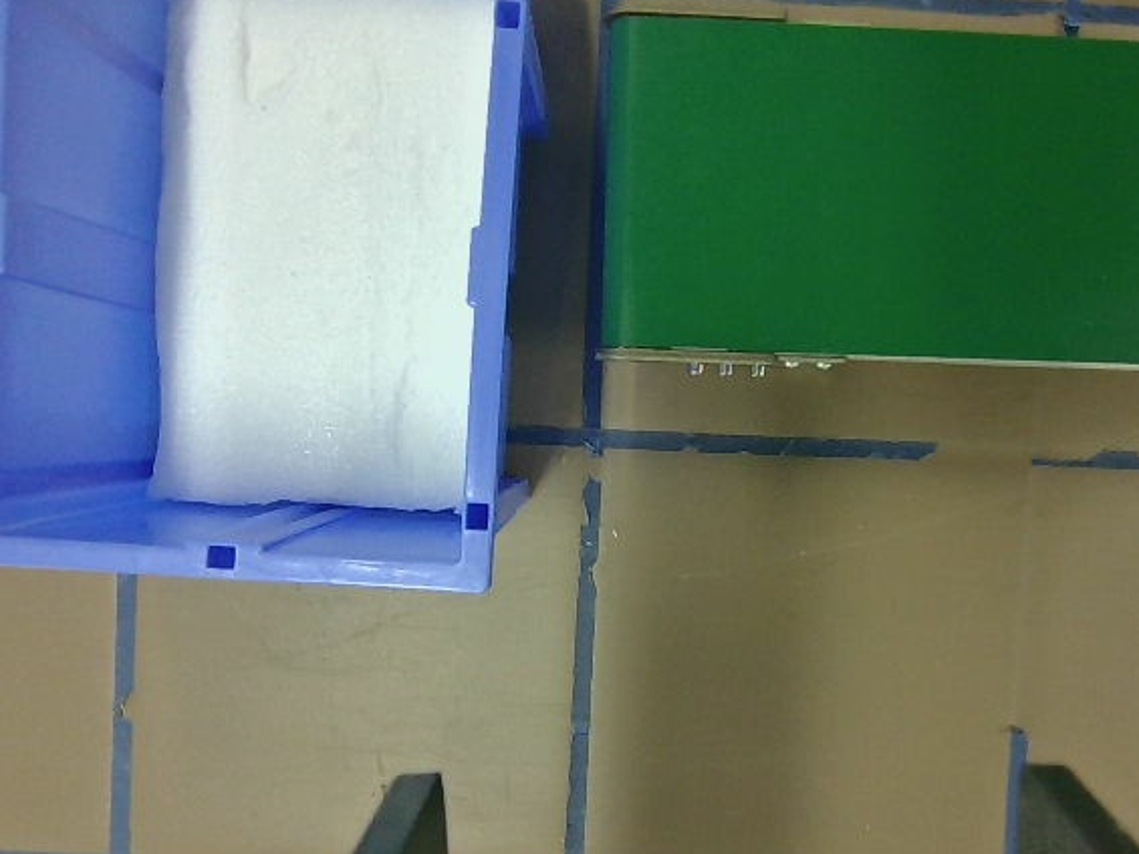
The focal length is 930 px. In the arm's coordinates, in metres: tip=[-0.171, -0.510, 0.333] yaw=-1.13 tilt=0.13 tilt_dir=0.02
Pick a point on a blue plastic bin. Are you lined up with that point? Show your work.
Blue plastic bin: at (83, 31)
Going straight down, the gripper lands at: (646, 568)
Offset right in the image ≈ -0.234 m
Offset up in the image ≈ 0.242 m
Image right, in the arm's axes = (cos(yaw), sin(yaw)) = (cos(-1.13), sin(-1.13)) = (0.427, -0.904)
Image up, in the arm's axes = (-sin(yaw), cos(yaw)) = (0.904, 0.427)
Move = offset right × image right + offset up × image up = -0.234 × (0.427, -0.904) + 0.242 × (0.904, 0.427) = (0.119, 0.315) m
New position = tip + move = (-0.171, -0.510) + (0.119, 0.315) = (-0.052, -0.195) m
Length of the move = √(0.119² + 0.315²) = 0.337 m
Lined up (within 0.02 m)? 0.337 ≥ 0.02, so no
